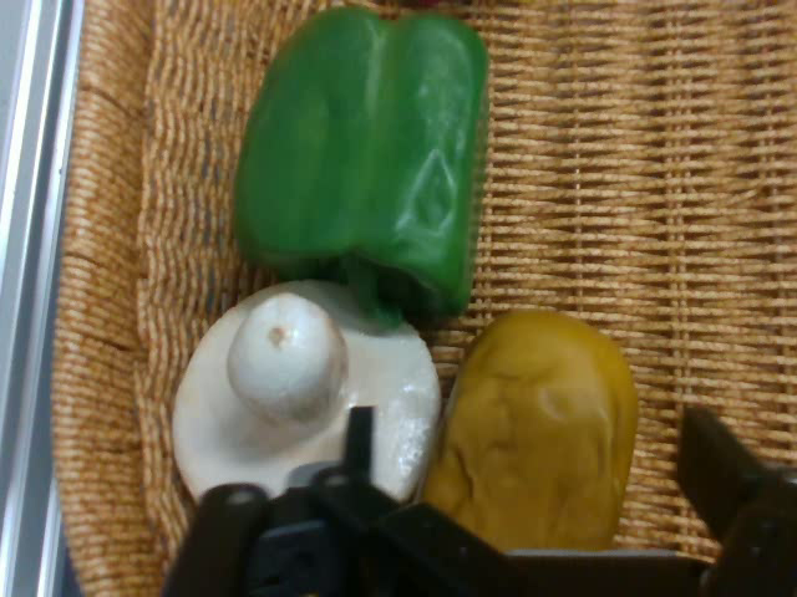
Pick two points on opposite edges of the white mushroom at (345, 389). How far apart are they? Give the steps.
True size: about 7.2 cm
Opposite edges: (178, 389), (438, 389)
Size in the image = 438 - 178 = 260 px
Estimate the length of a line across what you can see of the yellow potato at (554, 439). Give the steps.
True size: about 4.5 cm
Opposite edges: (446, 406), (631, 463)
Size in the image = sqrt((631 - 446)^2 + (463 - 406)^2) = 194 px
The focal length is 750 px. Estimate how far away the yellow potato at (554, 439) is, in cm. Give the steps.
Depth = focal length * true size / size in the image = 750 * 4.5 / 194 = 17.4 cm
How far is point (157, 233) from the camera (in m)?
0.217
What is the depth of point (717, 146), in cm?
23.2
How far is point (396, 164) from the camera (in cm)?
18.9
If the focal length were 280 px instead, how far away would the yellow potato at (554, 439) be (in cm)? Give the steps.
Depth = focal length * true size / size in the image = 280 * 4.5 / 194 = 6.5 cm
